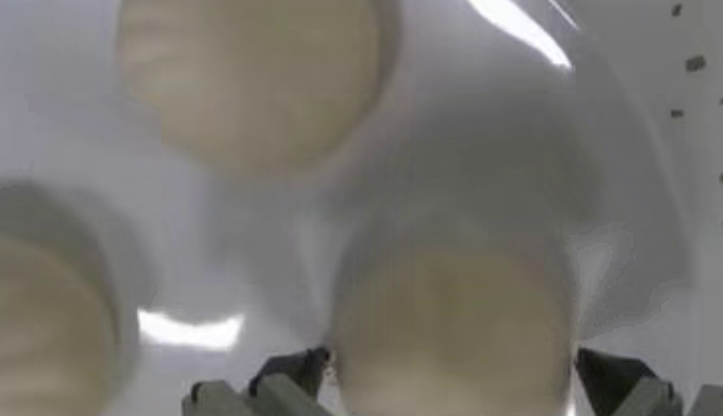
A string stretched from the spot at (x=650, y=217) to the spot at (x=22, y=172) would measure 22.5cm.
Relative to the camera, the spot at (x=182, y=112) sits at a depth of 22.3cm.
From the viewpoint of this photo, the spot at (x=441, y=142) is 23.5cm away.
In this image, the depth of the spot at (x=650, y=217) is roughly 24.0cm.
